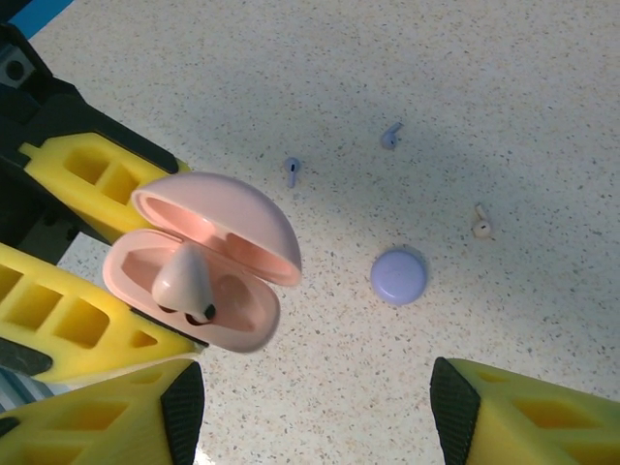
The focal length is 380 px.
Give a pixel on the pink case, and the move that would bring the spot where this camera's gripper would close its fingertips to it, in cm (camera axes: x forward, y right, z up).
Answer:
(242, 320), offset (0.7, -1.9, 1.3)

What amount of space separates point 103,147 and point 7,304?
48 millimetres

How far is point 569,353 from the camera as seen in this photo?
1.035ft

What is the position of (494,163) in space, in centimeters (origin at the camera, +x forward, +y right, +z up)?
(37.9, 18.4, 7.4)

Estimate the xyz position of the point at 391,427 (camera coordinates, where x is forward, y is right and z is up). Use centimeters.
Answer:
(31.3, 6.7, -15.9)

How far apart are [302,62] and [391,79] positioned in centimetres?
10.8

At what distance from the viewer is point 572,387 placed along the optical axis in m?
0.307

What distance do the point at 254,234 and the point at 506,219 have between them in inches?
13.15

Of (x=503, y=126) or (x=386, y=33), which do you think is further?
(x=386, y=33)

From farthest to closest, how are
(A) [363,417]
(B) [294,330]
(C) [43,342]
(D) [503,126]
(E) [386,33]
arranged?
(E) [386,33], (D) [503,126], (B) [294,330], (A) [363,417], (C) [43,342]

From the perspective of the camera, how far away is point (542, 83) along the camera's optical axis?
40.2cm

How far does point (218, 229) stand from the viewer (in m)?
0.094

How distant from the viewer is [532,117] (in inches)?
15.36

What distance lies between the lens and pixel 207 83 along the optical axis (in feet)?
1.495

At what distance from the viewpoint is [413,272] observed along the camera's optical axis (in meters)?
0.333

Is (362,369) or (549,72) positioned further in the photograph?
(549,72)

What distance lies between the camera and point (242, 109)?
0.437 metres

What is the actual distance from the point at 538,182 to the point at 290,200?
245mm
